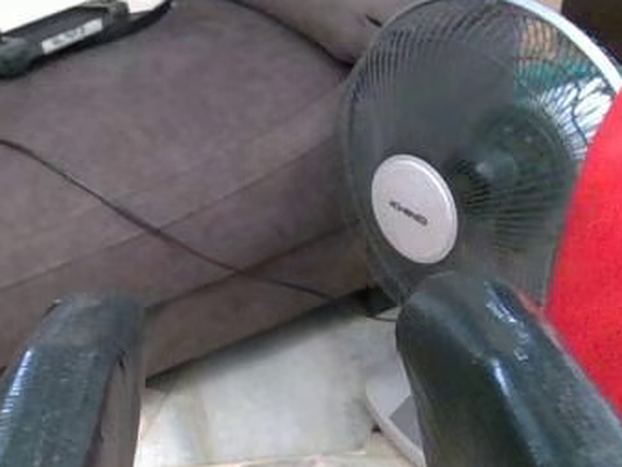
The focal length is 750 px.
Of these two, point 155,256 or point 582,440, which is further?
point 155,256

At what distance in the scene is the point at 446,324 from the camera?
0.299 ft

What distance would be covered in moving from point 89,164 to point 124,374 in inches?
28.31

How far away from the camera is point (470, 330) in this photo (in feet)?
0.284

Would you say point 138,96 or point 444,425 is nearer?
point 444,425

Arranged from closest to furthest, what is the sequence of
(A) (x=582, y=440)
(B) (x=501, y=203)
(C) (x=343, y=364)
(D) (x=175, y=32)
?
(A) (x=582, y=440)
(B) (x=501, y=203)
(D) (x=175, y=32)
(C) (x=343, y=364)

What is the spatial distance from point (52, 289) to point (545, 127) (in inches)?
19.51

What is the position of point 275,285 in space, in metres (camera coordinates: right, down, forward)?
(-0.046, 0.068, 0.948)

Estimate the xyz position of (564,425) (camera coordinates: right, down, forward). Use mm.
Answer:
(22, 17, 69)

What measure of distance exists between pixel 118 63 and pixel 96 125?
0.356 feet

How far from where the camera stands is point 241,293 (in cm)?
92.8

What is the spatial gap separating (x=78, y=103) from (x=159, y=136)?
0.329 ft

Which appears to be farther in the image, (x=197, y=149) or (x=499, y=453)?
(x=197, y=149)

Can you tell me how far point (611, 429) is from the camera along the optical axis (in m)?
0.069

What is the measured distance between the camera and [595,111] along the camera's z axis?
59.8 cm

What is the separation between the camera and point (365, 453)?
0.934 meters

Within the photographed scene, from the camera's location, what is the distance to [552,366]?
0.076m

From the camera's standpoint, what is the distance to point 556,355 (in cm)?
7.8

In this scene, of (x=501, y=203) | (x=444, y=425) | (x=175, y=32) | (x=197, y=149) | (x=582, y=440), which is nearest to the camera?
(x=582, y=440)

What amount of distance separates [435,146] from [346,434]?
448 mm

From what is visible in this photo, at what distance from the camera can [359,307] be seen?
44.76 inches

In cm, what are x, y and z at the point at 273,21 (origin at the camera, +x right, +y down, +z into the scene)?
(-4.8, -26.2, 94.2)
